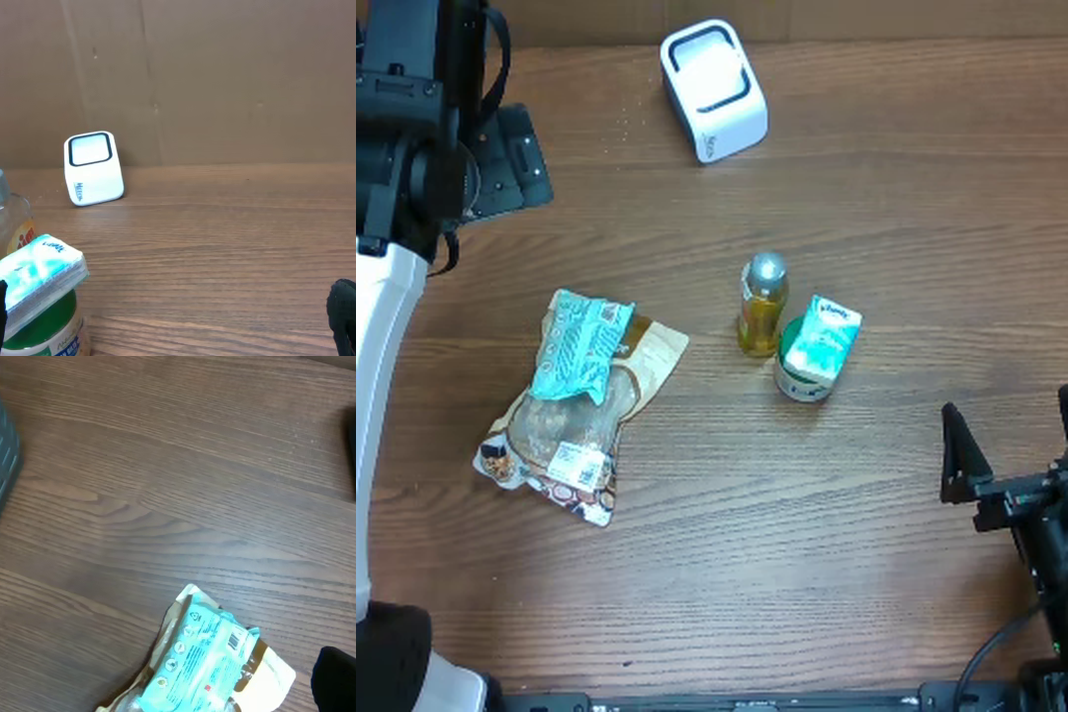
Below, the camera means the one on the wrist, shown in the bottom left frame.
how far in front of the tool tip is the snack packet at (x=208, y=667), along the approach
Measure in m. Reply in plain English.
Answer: To be level with the snack packet at (x=208, y=667), the gripper must still advance 0.176 m.
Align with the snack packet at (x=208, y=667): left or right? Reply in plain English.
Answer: The snack packet at (x=208, y=667) lies to the gripper's right.
